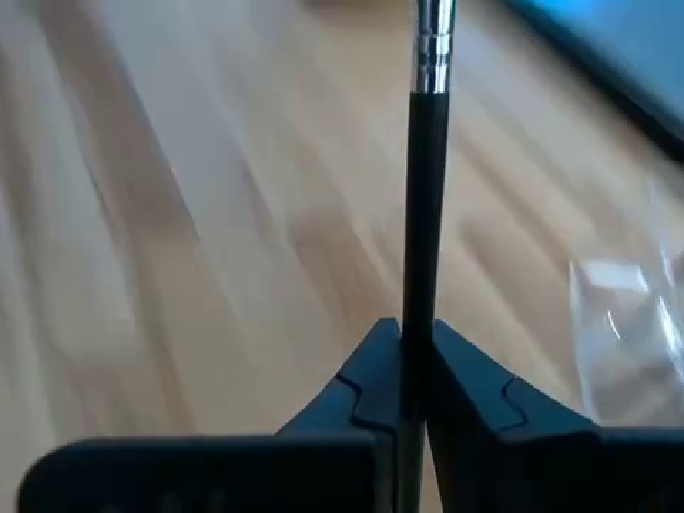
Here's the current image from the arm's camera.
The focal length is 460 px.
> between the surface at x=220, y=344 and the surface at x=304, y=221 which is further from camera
the surface at x=304, y=221
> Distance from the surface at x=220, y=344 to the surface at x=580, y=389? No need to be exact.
7 inches
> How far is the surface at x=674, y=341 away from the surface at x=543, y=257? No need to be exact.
3 inches
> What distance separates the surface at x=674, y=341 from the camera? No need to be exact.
10 inches
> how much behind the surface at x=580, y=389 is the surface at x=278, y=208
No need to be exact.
2 inches
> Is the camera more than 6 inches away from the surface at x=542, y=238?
yes
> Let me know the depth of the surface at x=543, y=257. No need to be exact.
11 inches
